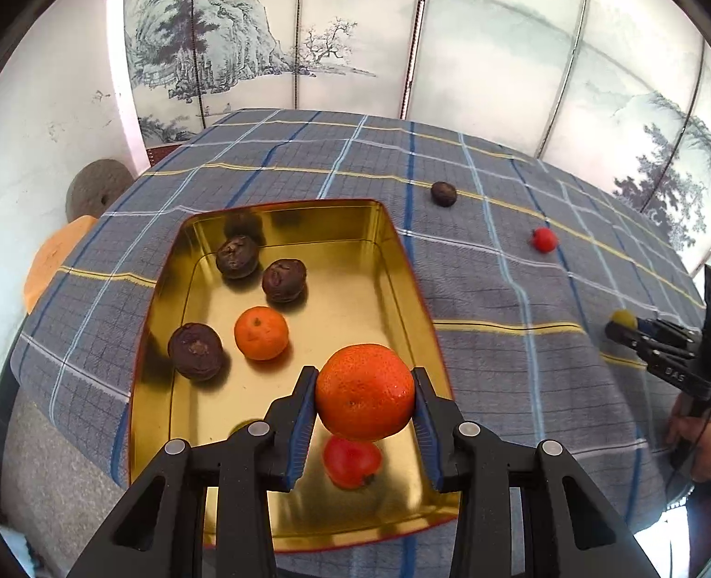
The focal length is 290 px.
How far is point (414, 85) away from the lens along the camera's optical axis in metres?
0.751

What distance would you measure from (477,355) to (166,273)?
24.8cm

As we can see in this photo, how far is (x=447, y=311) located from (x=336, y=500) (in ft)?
0.553

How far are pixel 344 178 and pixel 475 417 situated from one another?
314mm

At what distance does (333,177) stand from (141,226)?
26.3cm

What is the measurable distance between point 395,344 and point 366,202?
12.2 cm

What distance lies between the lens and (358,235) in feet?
0.874

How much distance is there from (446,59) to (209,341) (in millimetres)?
973

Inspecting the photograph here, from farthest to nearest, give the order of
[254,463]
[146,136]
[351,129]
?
[146,136] → [351,129] → [254,463]

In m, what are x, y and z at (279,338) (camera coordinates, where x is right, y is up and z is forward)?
(-0.050, -0.032, 0.184)

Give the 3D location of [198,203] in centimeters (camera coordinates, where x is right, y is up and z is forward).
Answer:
(-19.8, 10.9, 31.2)

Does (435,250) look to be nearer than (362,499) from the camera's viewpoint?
No

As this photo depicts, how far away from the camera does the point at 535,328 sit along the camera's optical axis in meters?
0.216

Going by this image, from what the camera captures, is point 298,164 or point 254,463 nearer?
point 254,463

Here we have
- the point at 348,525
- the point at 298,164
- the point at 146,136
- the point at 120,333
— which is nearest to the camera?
the point at 348,525

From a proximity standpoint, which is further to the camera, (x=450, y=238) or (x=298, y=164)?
(x=298, y=164)

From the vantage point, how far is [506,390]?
7.41 inches

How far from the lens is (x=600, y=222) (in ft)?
1.286

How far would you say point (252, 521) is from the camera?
42mm

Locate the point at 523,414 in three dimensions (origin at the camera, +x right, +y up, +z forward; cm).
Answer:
(12.7, -9.4, 17.6)

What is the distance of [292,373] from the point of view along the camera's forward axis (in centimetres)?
19.4

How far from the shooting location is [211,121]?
1.110 m

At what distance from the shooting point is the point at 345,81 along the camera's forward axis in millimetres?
848
